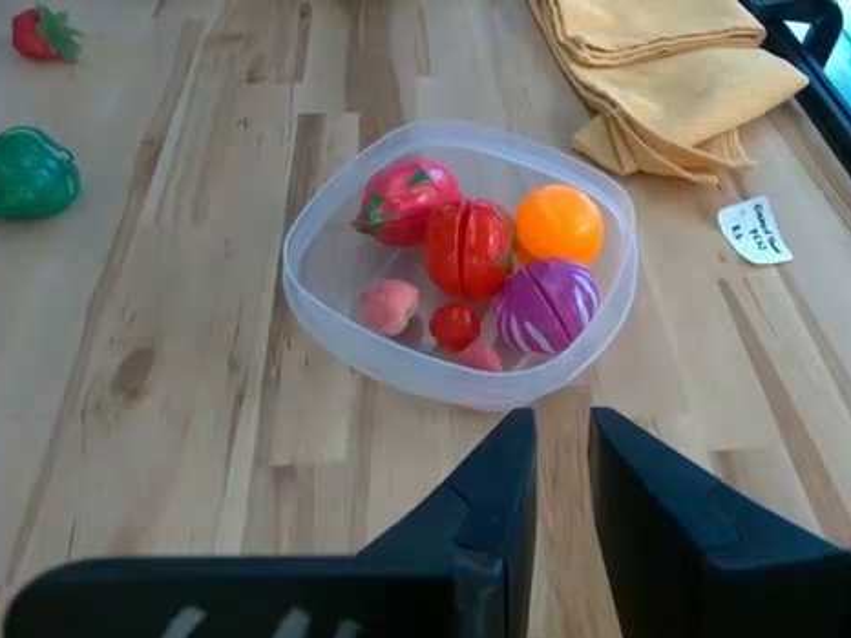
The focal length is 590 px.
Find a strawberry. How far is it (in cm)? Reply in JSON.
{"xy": [46, 37], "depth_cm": 44.6}
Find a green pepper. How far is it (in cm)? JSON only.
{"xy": [17, 183], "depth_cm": 33.7}
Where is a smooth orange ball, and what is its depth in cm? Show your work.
Position in the image: (557, 218)
Edge pixels: (515, 219), (602, 227)
Span in the image = √((602 - 515)² + (227 - 219)²) = 87 px
True span ≈ 5.0 cm
Distance from the camera = focal length · true span / span in the image = 590 · 5.0 / 87 = 33.9 cm
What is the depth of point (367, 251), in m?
0.368
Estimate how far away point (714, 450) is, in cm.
30.5
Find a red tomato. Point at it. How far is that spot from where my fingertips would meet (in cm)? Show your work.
Where the fingertips would meet: pixel (570, 435), depth ≈ 10.9 cm
Red tomato: pixel (455, 326), depth ≈ 31.8 cm
Ahead = object depth - fingertip depth = 31.8 - 10.9 = 20.9 cm
Right of the fingertips ≈ -4.1 cm
Down from the fingertips ≈ -2.3 cm
Straight-line distance = √(ahead² + right² + down²) = √(20.9² + (-4.1)² + (-2.3)²) = 21.4 cm
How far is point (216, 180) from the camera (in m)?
0.395
